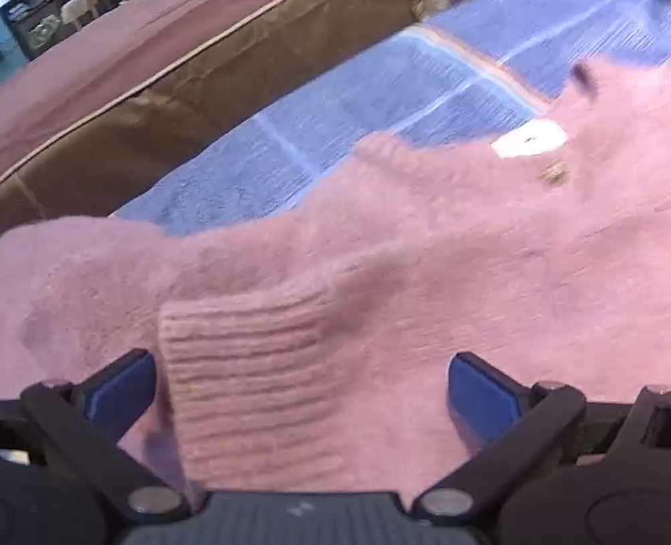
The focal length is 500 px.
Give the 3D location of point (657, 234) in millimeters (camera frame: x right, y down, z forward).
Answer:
(134, -13, 175)

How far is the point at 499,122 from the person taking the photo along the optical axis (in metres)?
0.31

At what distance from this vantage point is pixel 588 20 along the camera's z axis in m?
0.36

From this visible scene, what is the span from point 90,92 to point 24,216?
0.741ft

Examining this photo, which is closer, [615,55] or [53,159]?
[615,55]

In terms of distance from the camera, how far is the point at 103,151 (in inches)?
27.40

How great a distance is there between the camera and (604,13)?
35.7 cm

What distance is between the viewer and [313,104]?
0.39 metres

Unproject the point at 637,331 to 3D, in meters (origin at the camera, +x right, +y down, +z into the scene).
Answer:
(0.112, 0.024, 0.160)

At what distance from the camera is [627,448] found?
0.07m

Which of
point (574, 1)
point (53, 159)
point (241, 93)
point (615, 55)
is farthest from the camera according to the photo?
point (241, 93)

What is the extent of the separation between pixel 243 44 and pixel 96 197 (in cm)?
35.1

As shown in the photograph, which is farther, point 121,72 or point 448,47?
point 121,72

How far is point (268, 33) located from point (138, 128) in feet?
0.91

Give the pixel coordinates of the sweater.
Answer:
[528, 275]

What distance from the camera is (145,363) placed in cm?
12.3

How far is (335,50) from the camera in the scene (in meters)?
0.87

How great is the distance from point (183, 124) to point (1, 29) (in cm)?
450.0
